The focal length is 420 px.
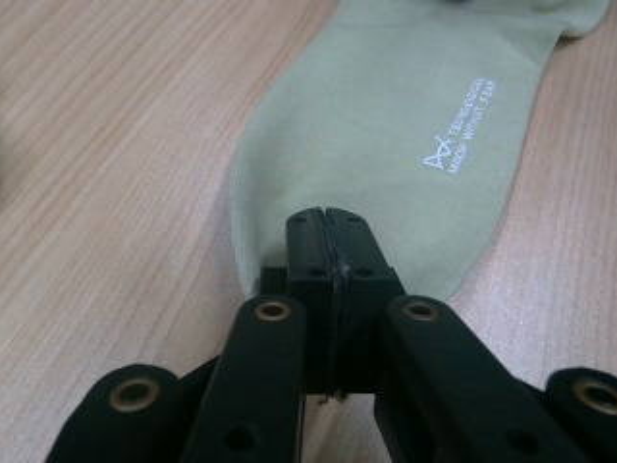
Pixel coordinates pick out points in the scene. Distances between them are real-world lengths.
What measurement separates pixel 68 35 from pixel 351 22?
110 mm

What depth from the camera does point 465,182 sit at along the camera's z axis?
11.1 centimetres

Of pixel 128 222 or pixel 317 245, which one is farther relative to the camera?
pixel 128 222

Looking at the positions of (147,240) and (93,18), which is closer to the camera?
(147,240)

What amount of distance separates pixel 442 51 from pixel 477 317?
0.292ft

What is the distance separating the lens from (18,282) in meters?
0.110

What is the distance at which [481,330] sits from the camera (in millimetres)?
107

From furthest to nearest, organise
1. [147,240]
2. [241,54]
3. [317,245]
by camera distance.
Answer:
[241,54] > [147,240] > [317,245]

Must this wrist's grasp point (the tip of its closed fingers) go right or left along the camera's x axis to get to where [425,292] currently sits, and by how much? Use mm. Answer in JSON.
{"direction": "right", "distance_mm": 23}

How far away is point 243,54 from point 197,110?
0.031 m

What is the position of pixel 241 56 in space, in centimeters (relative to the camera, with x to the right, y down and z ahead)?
(-2.5, -6.4, 15.2)

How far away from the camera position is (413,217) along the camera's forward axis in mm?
105

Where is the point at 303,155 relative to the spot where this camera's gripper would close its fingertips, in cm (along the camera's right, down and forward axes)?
(-0.4, -2.9, 0.3)

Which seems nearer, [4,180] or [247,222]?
[247,222]

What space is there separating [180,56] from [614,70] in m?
0.154

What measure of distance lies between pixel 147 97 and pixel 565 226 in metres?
0.138

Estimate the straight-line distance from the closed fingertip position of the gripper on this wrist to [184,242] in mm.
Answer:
39

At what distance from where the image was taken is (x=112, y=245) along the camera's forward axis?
116 mm

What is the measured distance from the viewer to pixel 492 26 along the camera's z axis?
0.508 ft

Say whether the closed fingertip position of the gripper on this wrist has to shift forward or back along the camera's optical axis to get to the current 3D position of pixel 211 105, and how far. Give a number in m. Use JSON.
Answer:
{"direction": "forward", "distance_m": 0.027}

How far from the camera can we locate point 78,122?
13.7 cm

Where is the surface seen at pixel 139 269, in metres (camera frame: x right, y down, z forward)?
(-0.047, 0.010, 0.113)

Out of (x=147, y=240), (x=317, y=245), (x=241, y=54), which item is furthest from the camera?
(x=241, y=54)

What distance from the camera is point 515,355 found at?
10.5 cm

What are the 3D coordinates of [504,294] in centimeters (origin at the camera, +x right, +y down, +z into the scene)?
(5.1, 1.6, 11.2)

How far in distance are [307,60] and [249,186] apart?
0.059m

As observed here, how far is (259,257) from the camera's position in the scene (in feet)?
0.328
